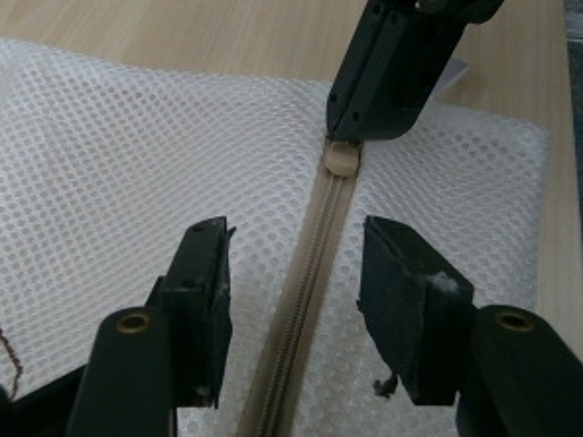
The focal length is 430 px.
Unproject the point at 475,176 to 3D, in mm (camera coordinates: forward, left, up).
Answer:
(152, -63, 15)

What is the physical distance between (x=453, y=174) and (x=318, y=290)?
0.063 meters

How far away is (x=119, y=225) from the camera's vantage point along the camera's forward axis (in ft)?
0.503

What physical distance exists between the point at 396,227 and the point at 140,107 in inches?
5.11

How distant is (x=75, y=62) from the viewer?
18.6 cm

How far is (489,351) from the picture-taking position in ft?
0.209

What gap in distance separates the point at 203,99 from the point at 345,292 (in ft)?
0.320

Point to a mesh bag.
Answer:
(42, 182)

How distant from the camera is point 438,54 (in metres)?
0.117

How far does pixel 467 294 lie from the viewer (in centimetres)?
7.1

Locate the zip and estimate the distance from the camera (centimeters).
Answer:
[308,270], 14.5 centimeters

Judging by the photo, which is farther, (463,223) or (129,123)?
(129,123)

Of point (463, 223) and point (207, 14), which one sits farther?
point (207, 14)

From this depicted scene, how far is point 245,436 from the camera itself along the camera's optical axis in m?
0.124

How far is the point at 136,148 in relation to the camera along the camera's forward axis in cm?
16.9

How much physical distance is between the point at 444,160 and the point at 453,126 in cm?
1.4

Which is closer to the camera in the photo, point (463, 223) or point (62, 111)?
point (463, 223)

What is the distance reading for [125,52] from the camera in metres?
0.195

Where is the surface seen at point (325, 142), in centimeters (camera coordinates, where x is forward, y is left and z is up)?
(16.1, -1.3, 2.8)
